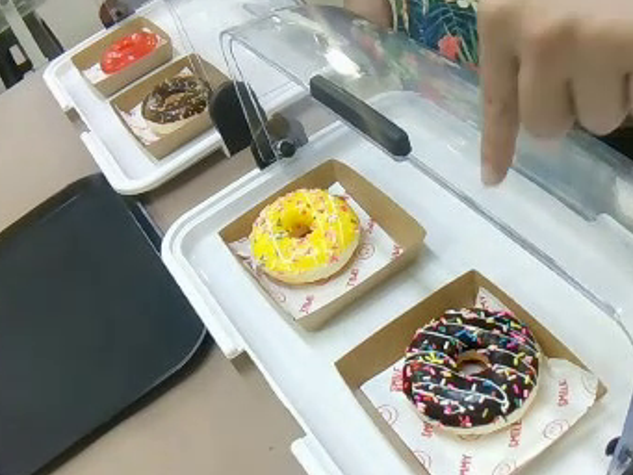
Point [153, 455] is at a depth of 0.492m.
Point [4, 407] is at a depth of 0.573m.
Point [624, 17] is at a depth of 0.209m.
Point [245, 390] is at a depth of 0.510m.
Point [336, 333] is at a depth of 0.517m.
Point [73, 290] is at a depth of 0.651m.
